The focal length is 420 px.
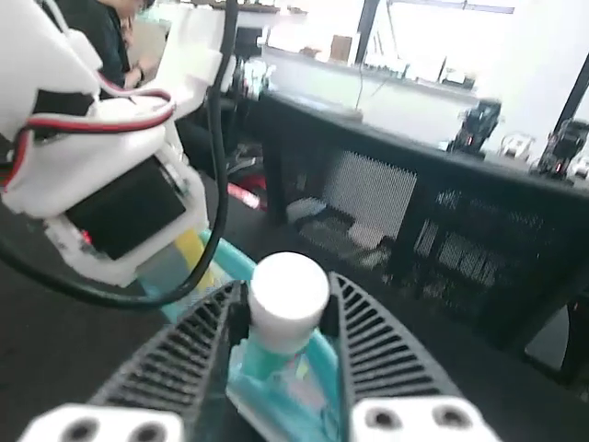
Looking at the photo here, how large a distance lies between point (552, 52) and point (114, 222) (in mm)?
2274

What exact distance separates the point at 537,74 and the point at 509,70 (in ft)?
0.41

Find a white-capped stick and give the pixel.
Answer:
(288,288)

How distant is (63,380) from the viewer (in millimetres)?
315

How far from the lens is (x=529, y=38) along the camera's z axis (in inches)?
75.72

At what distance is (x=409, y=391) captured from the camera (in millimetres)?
82

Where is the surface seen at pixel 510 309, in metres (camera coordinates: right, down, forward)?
(0.265, 0.110, 0.505)

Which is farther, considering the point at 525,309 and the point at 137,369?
the point at 525,309

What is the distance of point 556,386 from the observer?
1.325 ft

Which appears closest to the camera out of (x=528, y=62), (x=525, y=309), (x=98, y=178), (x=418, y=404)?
(x=418, y=404)

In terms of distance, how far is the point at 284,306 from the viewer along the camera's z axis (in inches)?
4.54

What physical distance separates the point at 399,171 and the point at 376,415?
0.44 metres

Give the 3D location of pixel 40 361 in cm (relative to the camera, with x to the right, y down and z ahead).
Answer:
(-19.6, 11.2, 32.7)

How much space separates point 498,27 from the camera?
2.01 meters

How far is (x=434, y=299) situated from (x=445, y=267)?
48 millimetres

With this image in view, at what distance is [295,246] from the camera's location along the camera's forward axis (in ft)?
1.86

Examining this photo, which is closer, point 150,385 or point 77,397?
point 150,385

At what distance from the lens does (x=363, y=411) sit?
0.244 feet
